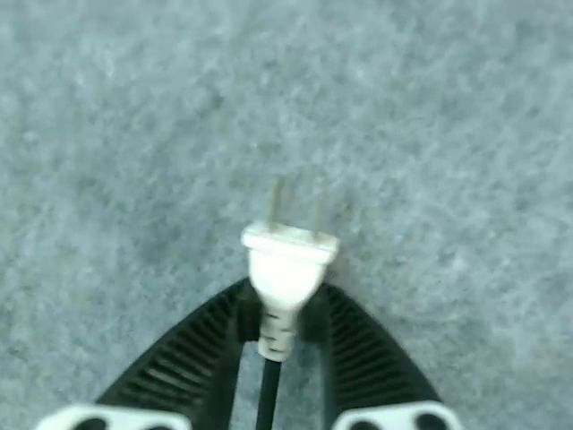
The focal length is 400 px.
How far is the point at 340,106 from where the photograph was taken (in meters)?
0.10

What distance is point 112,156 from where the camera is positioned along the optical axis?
118 mm

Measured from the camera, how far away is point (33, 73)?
0.383ft

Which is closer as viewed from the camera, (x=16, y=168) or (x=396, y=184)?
(x=396, y=184)

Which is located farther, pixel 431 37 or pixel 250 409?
pixel 250 409

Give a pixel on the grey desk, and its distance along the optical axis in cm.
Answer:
(135, 107), 11.1 cm

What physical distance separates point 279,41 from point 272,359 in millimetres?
83

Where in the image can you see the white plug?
(285, 260)

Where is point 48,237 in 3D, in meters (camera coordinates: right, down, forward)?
(-0.084, 0.008, 0.137)

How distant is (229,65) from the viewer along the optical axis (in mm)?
100

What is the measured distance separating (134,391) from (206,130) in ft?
0.21

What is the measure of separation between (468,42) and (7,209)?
0.15 metres

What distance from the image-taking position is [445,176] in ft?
0.31

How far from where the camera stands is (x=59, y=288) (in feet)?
0.47

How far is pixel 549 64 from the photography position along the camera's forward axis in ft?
0.27

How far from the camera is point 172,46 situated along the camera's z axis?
10.3cm

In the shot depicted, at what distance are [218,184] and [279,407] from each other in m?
0.08

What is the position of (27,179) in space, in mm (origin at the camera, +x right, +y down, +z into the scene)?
(-87, -12, 131)

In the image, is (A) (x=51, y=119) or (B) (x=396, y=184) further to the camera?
(A) (x=51, y=119)
